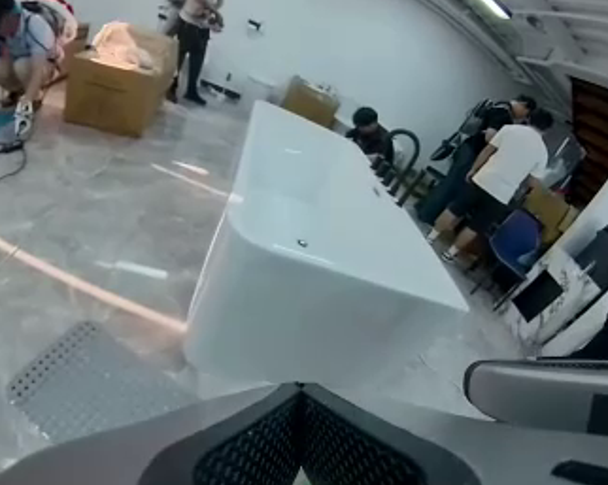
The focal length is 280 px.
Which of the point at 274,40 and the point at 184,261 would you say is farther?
the point at 274,40

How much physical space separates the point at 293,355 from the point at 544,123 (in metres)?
2.606

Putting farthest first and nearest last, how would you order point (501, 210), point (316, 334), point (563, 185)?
point (563, 185) → point (501, 210) → point (316, 334)

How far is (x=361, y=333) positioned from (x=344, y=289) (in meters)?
0.198

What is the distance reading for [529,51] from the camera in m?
2.908

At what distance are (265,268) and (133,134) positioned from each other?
5.826ft

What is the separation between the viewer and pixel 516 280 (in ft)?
7.289

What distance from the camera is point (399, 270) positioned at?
98.0 cm

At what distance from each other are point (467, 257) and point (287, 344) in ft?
7.959

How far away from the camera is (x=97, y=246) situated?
990 mm

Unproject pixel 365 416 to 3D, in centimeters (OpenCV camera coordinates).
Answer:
(1.9, 5.4, 7.9)

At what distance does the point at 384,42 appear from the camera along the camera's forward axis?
3314 mm

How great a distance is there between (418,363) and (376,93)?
3.617 metres

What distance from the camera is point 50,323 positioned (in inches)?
27.08

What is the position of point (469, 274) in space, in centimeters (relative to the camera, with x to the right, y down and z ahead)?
(162.1, 31.4, 257.3)

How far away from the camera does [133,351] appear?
77.5 cm

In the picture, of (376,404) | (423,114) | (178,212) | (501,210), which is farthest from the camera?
(423,114)

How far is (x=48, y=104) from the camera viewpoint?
1550mm

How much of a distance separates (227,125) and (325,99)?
1.285 meters

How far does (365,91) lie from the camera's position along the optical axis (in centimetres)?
366.6

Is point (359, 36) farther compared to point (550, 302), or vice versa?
point (359, 36)

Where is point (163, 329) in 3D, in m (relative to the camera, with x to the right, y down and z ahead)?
(-0.476, 0.295, 0.887)

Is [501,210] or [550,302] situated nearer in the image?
[550,302]
